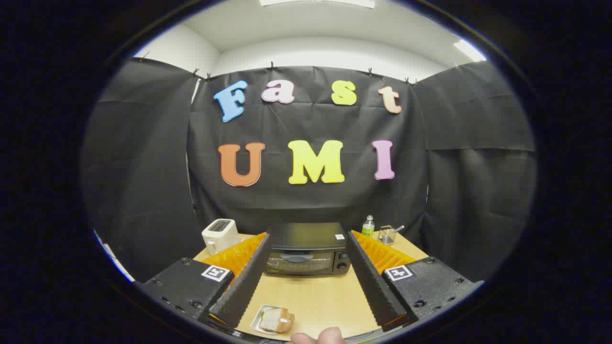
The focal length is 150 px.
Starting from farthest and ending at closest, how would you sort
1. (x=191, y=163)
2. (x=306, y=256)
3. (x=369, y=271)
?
(x=191, y=163) → (x=306, y=256) → (x=369, y=271)

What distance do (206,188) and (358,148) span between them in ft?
3.491

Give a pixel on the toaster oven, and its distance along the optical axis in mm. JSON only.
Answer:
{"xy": [306, 248], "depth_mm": 464}

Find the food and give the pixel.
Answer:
[276, 320]

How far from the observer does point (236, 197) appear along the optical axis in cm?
90.6

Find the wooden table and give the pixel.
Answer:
(324,301)

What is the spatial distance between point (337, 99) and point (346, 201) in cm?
78.8

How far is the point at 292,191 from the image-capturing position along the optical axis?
931mm

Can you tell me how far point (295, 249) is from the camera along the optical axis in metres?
0.457

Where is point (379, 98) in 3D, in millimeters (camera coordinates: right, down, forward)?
(521, -659, 940)

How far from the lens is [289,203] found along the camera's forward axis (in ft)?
3.045

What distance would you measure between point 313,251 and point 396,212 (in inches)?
30.92

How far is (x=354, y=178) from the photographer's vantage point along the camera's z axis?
945 millimetres

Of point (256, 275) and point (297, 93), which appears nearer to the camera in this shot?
point (256, 275)

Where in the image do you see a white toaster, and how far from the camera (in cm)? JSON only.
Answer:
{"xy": [219, 235], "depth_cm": 54.2}

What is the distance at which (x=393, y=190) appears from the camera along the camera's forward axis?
958 mm

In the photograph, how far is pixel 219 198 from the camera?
89.1 centimetres

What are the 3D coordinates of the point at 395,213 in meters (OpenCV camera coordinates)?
(0.611, 0.327, 0.956)

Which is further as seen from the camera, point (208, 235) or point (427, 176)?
point (427, 176)

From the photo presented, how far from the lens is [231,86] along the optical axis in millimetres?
887

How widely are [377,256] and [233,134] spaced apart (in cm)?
105.8

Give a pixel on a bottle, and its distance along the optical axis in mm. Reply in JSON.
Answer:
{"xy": [367, 226], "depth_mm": 688}
